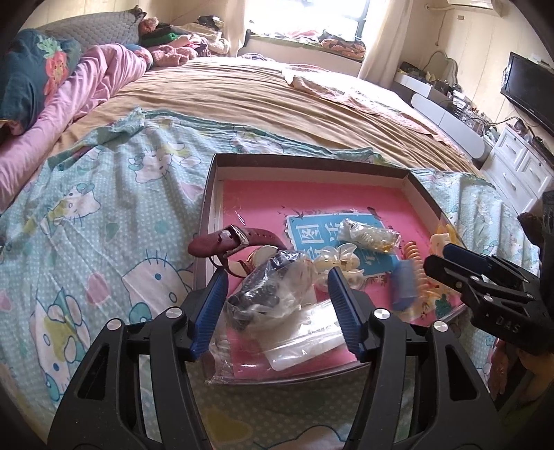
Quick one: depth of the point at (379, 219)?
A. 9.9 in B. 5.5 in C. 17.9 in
A
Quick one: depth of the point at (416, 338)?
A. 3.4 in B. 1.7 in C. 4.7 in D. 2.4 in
D
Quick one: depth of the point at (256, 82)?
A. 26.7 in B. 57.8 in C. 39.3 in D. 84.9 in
A
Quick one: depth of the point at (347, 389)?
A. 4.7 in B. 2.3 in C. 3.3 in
A
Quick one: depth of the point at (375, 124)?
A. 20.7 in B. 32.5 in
A
